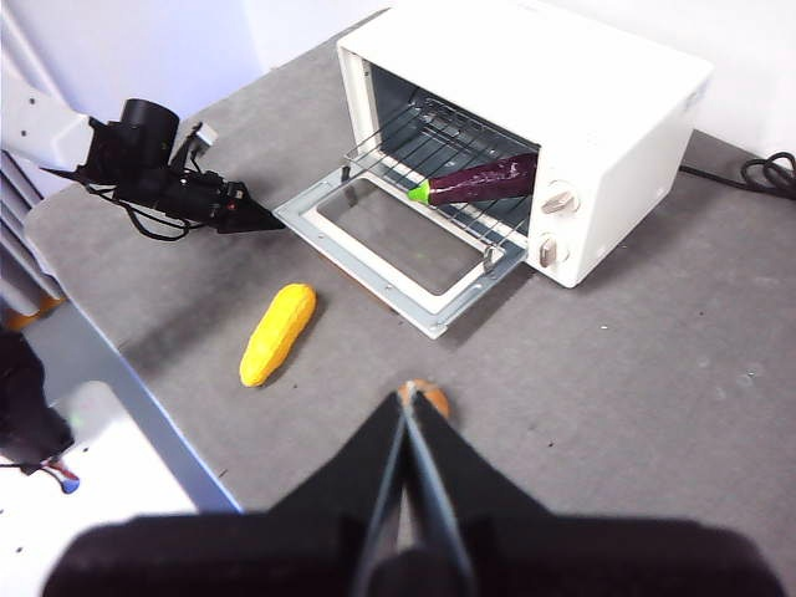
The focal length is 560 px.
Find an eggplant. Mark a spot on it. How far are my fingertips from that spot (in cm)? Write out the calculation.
Where the fingertips would meet: pixel (407, 404), depth ≈ 13.4 cm
Eggplant: pixel (479, 180), depth ≈ 62.8 cm
Ahead = object depth - fingertip depth = 62.8 - 13.4 = 49.4 cm
Right of the fingertips ≈ 8.0 cm
Down from the fingertips ≈ -15.6 cm
Distance = √(ahead² + right² + down²) = √(49.4² + 8.0² + (-15.6)²) = 52.4 cm
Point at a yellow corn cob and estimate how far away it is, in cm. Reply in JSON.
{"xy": [280, 331], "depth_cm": 62.2}
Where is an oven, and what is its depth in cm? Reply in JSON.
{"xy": [547, 75], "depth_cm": 58.2}
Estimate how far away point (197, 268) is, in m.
0.733
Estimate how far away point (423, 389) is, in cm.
55.9
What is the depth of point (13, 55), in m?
1.225
